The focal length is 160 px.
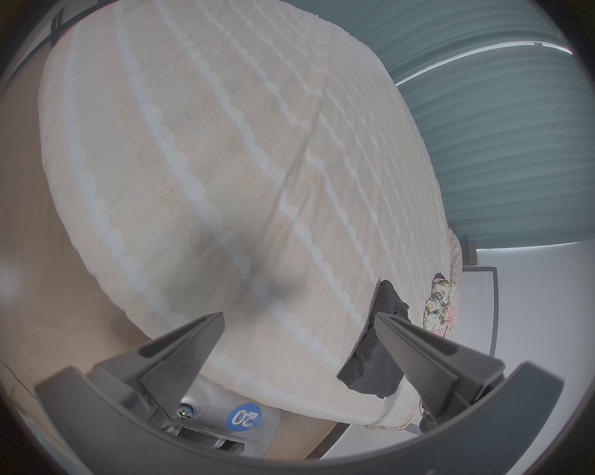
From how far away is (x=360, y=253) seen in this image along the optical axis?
0.250 m

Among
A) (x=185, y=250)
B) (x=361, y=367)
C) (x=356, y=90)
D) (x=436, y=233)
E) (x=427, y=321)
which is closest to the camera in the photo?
(x=185, y=250)

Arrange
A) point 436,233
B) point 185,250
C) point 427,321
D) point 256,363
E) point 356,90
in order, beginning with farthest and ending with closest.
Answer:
1. point 436,233
2. point 427,321
3. point 356,90
4. point 256,363
5. point 185,250

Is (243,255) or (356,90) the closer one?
(243,255)

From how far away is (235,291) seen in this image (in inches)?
5.35

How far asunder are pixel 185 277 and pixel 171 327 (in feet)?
0.148

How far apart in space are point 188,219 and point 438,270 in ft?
3.315

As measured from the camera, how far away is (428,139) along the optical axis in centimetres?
103.2

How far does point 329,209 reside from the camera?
8.41 inches

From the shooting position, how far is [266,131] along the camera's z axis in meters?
0.164

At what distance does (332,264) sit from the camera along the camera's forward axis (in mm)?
210

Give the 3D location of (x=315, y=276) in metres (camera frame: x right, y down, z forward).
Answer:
(0.022, 0.046, 0.191)

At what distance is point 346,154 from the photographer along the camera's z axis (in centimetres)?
25.0

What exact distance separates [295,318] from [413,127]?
1129mm

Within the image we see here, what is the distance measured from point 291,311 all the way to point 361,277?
0.451 ft

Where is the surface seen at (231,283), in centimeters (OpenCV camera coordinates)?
(-5.7, 4.0, 13.5)

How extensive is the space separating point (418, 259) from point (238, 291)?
0.541m

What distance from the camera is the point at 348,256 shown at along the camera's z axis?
23.1 cm

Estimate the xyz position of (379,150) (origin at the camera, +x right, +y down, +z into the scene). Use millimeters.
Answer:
(191, -205, 332)

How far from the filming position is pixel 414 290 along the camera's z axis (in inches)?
16.36

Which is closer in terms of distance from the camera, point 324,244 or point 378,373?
point 324,244

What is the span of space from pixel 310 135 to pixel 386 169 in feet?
0.788

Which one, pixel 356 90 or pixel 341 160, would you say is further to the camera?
pixel 356 90
